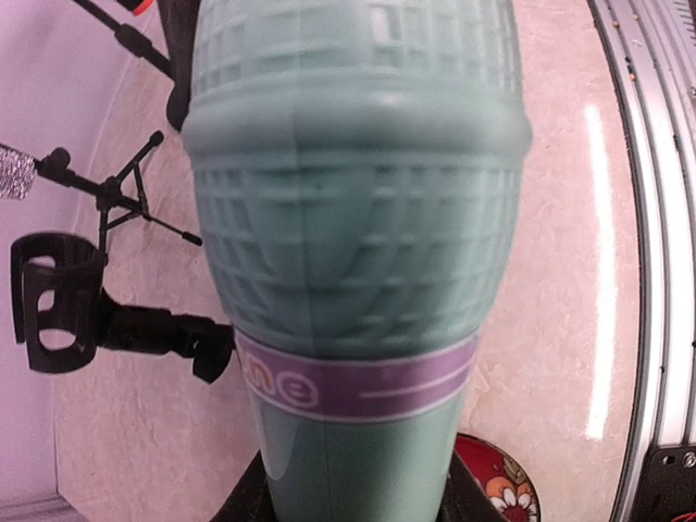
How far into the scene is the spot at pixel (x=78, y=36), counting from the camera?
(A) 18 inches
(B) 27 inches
(A)
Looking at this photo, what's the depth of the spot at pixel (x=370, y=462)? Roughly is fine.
2 inches
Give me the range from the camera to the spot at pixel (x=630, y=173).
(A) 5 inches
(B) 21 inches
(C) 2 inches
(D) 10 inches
(D)
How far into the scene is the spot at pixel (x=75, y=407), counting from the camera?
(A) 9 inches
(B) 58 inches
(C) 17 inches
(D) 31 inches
(C)
